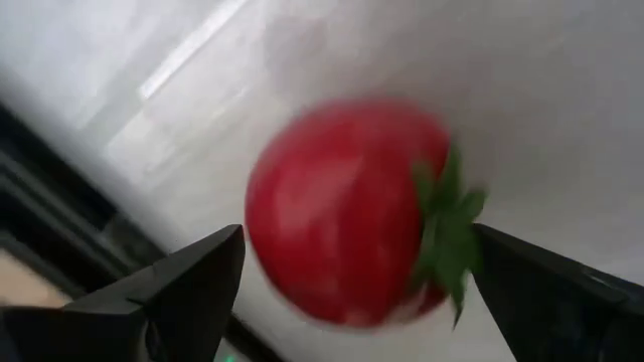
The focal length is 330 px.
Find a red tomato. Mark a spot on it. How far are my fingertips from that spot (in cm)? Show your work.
Where the fingertips would meet: pixel (355, 241), depth ≈ 11.0 cm
Red tomato: pixel (334, 212), depth ≈ 8.3 cm
Forward = object depth - fingertip depth = 8.3 - 11.0 = -2.7 cm
Right of the fingertips ≈ -0.8 cm
Down from the fingertips ≈ -1.2 cm
Distance = √(forward² + right² + down²) = √((-2.7)² + (-0.8)² + (-1.2)²) = 3.1 cm
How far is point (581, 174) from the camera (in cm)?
12.6
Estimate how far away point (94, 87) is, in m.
0.14
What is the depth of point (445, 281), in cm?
8.8
